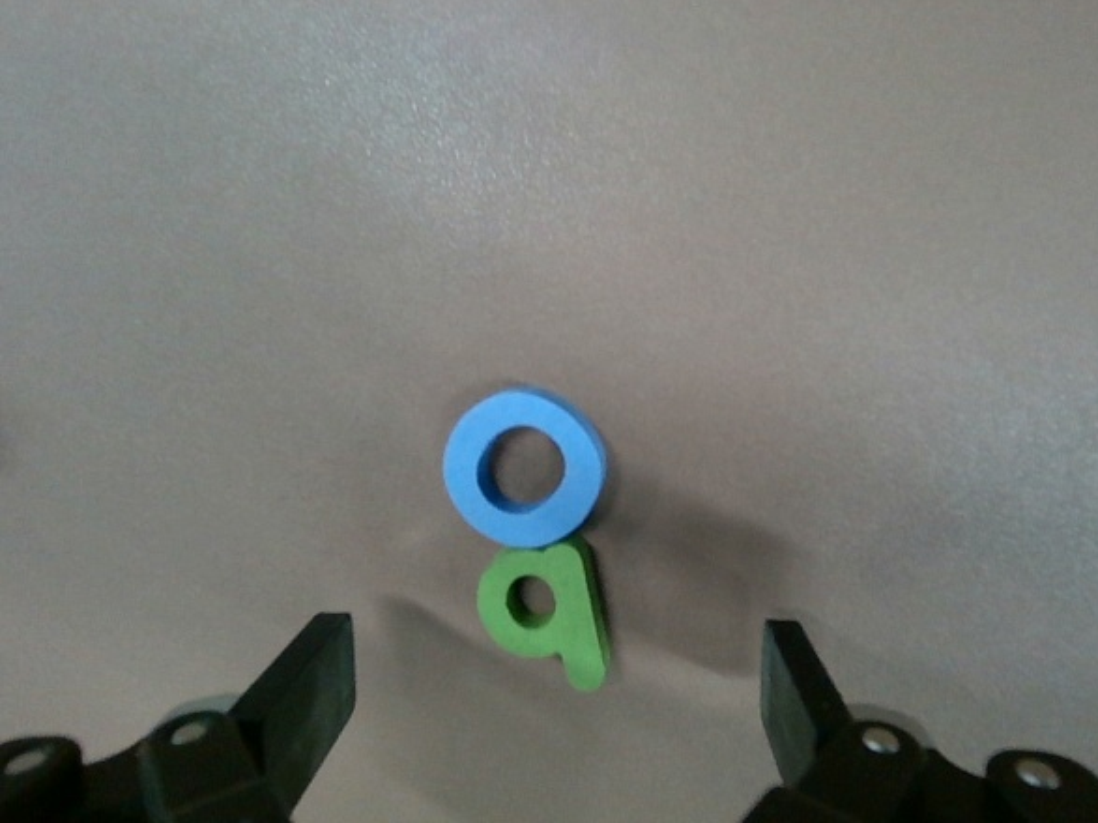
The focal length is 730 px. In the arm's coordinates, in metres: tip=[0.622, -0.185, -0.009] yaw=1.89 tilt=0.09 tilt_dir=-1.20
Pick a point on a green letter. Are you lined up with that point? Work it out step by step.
Green letter: at (545, 610)
Going straight down, the gripper lands at: (559, 656)
Error right in the picture ≈ -0.002 m
Error up in the picture ≈ 0.012 m
Picture right, in the arm's axes = (cos(yaw), sin(yaw)) = (cos(1.89), sin(1.89)) = (-0.314, 0.949)
Picture up, in the arm's axes = (-sin(yaw), cos(yaw)) = (-0.949, -0.314)
Move = error right * picture right + error up * picture up = -0.002 * (-0.314, 0.949) + 0.012 * (-0.949, -0.314) = (-0.011, -0.006) m
Goal = tip + move = (0.622, -0.185) + (-0.011, -0.006) = (0.611, -0.191) m
Length of the move = sqrt((-0.011)^2 + (-0.006)^2) = 0.013 m
Lined up (within 0.02 m)? 0.013 < 0.02, so yes
